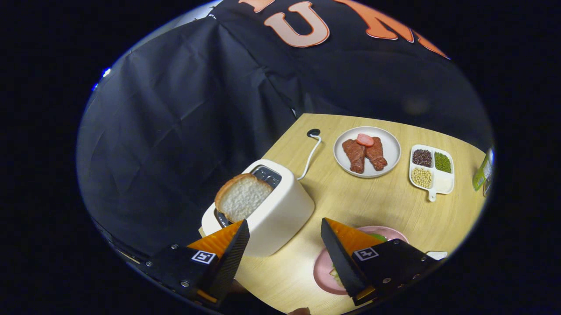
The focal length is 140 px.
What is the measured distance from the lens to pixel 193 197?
2.533ft

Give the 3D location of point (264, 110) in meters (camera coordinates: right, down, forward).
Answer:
(-0.135, -0.407, 0.903)

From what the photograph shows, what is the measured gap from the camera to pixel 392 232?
0.626ft

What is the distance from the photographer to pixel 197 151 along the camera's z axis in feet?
2.470

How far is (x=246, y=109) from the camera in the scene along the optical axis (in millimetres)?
880

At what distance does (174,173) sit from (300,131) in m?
0.754

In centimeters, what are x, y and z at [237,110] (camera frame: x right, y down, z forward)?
(-30.9, -40.8, 86.7)

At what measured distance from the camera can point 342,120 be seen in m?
0.555

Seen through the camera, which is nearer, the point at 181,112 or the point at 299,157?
the point at 299,157

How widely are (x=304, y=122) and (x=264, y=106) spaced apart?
392 mm

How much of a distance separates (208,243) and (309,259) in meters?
0.278

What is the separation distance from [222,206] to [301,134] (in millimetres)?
490

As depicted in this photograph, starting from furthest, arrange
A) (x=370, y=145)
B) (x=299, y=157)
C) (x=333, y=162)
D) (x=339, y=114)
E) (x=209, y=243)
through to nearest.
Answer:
(x=339, y=114) → (x=299, y=157) → (x=333, y=162) → (x=370, y=145) → (x=209, y=243)

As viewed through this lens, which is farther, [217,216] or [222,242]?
[217,216]

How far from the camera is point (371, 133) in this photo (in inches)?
16.21

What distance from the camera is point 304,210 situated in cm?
29.4

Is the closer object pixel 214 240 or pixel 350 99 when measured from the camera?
pixel 214 240

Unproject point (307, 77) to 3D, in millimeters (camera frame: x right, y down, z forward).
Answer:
(134, -579, 695)

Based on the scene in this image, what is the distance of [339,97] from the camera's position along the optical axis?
0.662m

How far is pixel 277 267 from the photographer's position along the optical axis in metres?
0.268

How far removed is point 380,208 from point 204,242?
0.345 metres

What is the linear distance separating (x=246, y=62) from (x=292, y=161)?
0.818m

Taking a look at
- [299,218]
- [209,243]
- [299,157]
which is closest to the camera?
[209,243]
